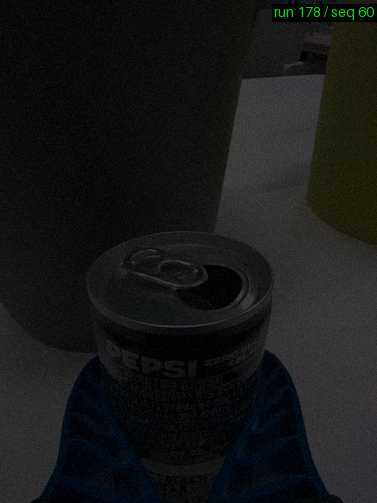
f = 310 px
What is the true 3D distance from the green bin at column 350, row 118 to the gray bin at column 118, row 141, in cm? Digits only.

21.7

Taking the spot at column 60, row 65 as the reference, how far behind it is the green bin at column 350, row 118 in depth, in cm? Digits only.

15.5

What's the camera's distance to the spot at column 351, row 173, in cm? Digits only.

26.3

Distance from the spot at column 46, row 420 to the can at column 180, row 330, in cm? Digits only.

13.3

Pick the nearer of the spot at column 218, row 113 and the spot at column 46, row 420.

spot at column 218, row 113

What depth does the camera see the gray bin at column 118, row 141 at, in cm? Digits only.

10.9

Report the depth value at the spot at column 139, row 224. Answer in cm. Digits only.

13.7

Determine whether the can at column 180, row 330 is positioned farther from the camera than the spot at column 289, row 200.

No

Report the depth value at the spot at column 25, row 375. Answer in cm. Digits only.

18.5

